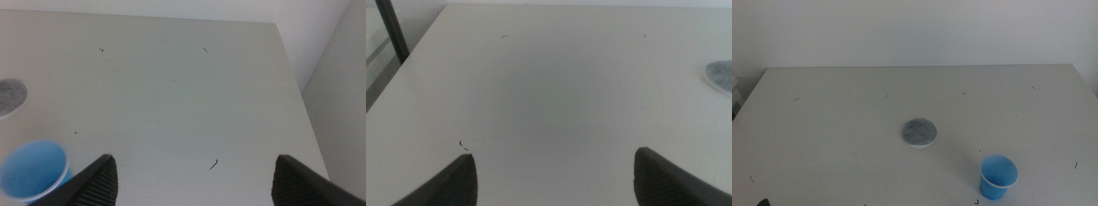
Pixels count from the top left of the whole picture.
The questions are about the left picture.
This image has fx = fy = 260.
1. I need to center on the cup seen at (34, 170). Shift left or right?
left
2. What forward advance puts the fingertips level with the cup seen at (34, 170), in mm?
164 millimeters
